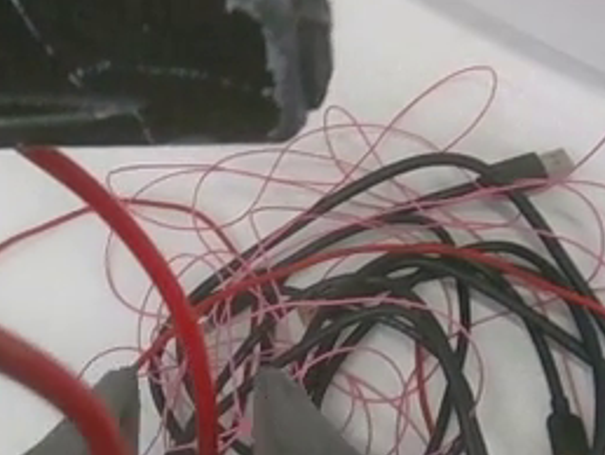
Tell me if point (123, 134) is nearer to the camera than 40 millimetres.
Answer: no
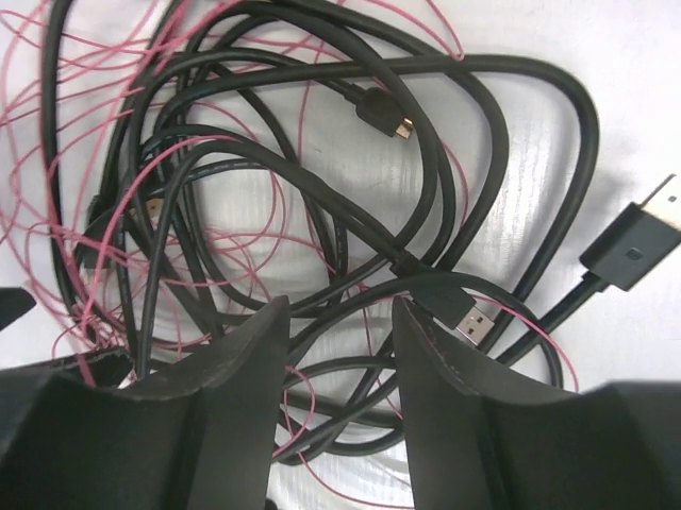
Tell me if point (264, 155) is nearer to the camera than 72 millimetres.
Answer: no
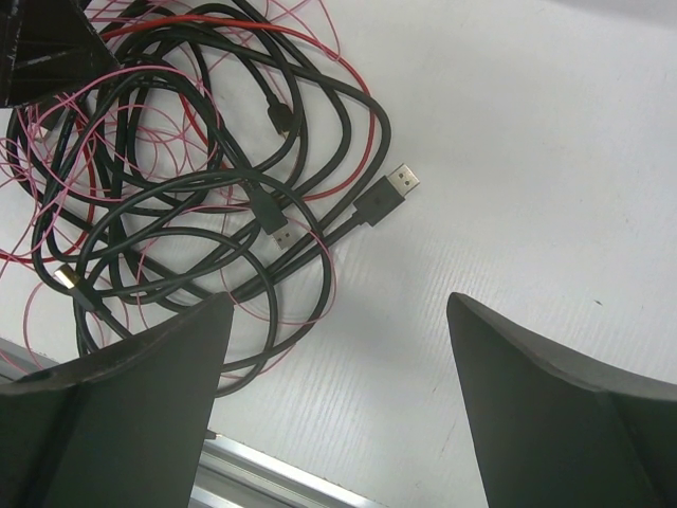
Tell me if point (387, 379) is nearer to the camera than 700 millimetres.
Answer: yes
